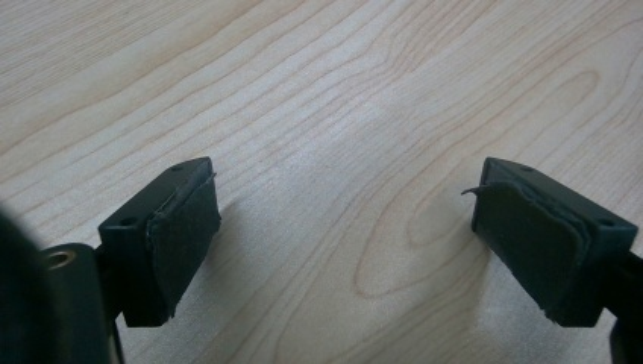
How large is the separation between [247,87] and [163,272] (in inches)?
3.20

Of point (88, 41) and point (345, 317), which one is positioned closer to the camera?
point (345, 317)

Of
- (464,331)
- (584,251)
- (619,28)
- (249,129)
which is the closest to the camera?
(584,251)

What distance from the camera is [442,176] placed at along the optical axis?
0.361 feet

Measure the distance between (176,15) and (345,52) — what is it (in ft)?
0.245

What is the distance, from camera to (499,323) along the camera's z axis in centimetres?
9.1

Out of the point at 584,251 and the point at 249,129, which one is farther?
the point at 249,129

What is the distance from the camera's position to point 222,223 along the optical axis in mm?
103

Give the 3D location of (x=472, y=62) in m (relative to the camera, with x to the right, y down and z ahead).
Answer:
(0.060, -0.048, 0.131)

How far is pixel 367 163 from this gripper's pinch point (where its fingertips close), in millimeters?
10

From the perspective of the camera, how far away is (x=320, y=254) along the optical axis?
99 millimetres

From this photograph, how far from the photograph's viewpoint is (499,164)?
8.5 cm

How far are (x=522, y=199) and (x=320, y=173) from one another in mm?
59

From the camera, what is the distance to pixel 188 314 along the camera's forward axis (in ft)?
0.302

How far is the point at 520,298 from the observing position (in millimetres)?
94

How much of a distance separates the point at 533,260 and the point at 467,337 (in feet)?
0.106

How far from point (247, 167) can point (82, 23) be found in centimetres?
10.2

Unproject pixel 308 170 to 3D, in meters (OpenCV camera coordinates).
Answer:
(-0.004, -0.004, 0.111)

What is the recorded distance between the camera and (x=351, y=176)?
0.110 m

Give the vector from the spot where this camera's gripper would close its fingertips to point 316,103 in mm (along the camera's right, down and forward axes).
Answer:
(-12, -31, 10)

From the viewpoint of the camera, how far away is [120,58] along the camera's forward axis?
130 millimetres

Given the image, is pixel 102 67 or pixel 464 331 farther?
pixel 102 67

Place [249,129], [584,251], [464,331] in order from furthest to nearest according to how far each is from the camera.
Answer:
[249,129], [464,331], [584,251]

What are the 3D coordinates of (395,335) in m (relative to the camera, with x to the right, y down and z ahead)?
(0.020, 0.042, 0.090)

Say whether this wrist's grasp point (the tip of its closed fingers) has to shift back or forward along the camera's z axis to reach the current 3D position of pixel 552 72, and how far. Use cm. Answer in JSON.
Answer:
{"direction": "forward", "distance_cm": 1.8}

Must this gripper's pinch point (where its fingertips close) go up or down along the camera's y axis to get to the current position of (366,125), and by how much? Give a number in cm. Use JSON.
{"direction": "up", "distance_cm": 2.2}

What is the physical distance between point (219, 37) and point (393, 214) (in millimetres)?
101
